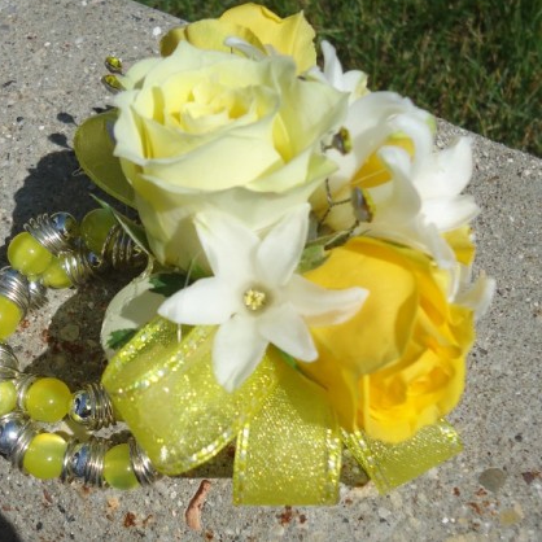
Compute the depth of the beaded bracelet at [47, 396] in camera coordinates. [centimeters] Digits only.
39.8

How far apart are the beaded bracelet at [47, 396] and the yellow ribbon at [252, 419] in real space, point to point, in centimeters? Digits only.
6.5

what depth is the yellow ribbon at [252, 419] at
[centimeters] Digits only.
37.0

